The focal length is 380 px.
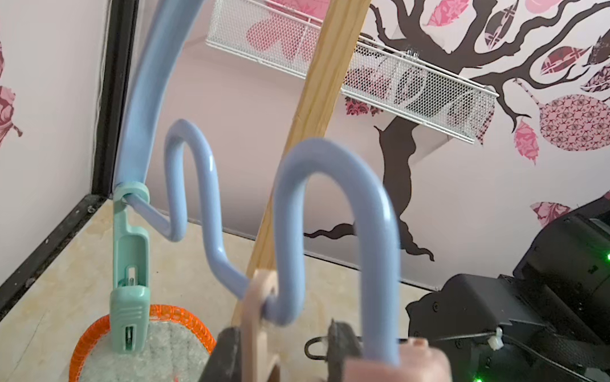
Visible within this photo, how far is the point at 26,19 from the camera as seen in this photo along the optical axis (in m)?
0.373

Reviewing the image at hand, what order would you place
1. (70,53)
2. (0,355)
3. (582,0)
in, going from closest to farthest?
(0,355) < (70,53) < (582,0)

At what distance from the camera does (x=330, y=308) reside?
2.016ft

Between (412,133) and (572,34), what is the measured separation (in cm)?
27.6

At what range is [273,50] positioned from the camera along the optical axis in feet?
1.967

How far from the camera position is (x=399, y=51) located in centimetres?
60.2

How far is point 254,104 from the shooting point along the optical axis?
64.8 cm

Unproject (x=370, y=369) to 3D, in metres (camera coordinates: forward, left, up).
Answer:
(0.078, -0.012, -0.030)

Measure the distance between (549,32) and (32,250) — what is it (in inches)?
32.42

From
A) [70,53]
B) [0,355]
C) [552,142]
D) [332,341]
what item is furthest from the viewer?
[552,142]

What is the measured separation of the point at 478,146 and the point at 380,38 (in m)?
0.253

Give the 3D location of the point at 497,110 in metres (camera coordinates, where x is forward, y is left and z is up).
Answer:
(0.653, -0.322, 0.131)

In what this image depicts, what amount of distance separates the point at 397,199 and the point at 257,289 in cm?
67.1

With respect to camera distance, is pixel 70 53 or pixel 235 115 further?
pixel 235 115

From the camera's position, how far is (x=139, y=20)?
574 millimetres

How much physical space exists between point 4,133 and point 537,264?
0.523m

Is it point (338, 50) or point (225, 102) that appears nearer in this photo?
point (338, 50)

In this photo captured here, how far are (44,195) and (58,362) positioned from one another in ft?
0.720

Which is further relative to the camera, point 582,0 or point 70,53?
point 582,0

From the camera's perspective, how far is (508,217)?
29.76 inches

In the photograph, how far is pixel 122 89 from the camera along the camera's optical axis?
1.990 feet

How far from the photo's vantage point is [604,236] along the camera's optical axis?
0.931ft

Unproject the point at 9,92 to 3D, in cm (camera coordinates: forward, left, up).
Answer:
(38.5, 32.2, 10.0)
